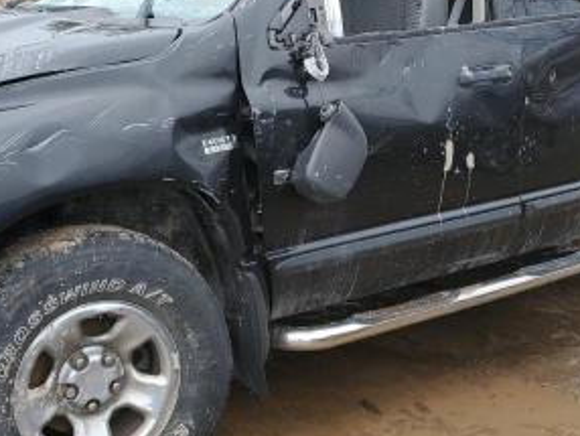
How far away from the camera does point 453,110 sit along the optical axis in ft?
12.2

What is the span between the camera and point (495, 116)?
387cm

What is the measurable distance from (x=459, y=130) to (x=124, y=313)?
4.65 ft

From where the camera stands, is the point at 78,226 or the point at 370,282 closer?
the point at 78,226

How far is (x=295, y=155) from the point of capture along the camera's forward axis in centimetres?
329

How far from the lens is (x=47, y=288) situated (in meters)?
2.84

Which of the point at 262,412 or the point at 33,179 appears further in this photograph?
the point at 262,412

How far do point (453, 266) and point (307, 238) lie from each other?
76cm

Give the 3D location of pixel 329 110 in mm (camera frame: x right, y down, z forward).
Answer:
(123, -337, 3339)

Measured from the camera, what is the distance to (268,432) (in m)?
3.78

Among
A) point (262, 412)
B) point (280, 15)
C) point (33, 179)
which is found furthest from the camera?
point (262, 412)

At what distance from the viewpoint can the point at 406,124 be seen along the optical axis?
358 cm

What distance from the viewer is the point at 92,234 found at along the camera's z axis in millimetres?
2959

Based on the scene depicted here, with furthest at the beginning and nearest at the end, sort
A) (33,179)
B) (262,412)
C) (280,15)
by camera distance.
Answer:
(262,412) > (280,15) > (33,179)

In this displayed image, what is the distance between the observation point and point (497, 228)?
157 inches

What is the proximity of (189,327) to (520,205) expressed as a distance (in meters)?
1.53

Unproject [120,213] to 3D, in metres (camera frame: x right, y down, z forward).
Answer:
(-0.51, -0.01, 3.18)

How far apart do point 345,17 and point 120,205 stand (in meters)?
1.08

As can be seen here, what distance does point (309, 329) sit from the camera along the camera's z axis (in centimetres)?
348

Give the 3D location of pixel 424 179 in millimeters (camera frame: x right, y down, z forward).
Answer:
(464, -134, 3694)

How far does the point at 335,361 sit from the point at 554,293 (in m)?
1.56

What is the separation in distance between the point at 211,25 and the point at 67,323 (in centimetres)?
100
